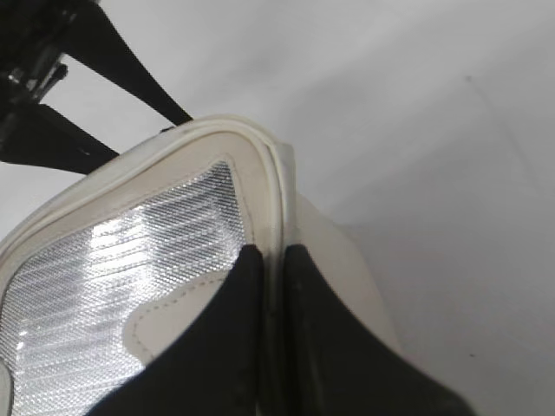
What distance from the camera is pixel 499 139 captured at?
23.2 cm

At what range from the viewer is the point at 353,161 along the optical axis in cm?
26.3

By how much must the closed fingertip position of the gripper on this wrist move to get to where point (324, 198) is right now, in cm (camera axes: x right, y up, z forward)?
(2.9, 2.1, 14.0)

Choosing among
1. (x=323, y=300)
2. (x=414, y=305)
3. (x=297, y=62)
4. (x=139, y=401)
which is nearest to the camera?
(x=139, y=401)

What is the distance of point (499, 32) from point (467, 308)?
162 millimetres

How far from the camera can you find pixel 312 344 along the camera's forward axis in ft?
0.239

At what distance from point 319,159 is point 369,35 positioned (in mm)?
94

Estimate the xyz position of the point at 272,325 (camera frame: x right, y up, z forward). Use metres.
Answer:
(-0.002, -0.031, 0.099)

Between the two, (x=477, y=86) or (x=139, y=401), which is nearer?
(x=139, y=401)

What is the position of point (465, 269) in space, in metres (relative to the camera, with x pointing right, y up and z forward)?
(0.094, -0.039, 0.216)

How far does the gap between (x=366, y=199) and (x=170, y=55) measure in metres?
0.224

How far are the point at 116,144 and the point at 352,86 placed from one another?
20.1 centimetres

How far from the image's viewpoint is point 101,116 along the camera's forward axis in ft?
1.238

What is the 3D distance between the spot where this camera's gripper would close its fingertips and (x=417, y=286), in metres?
0.127

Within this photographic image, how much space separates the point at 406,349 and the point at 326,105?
158mm

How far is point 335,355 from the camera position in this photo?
6.9cm

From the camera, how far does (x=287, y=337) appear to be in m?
0.091

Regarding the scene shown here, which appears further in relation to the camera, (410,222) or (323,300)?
(410,222)

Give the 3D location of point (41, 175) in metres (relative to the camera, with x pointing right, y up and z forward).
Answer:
(-0.212, 0.015, 0.382)

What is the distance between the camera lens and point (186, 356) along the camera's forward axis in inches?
2.75

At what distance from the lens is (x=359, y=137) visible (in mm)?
267

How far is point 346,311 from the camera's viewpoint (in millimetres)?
84

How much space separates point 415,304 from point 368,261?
0.108ft

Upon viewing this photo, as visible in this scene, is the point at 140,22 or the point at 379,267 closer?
the point at 379,267

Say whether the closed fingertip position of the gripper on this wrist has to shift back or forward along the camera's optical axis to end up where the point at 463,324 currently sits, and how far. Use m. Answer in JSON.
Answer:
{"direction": "forward", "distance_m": 0.087}

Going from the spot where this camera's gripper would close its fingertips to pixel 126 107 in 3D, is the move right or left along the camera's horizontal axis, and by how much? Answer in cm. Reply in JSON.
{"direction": "left", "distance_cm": 13.1}

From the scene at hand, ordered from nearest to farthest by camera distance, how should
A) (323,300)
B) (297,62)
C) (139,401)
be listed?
(139,401), (323,300), (297,62)
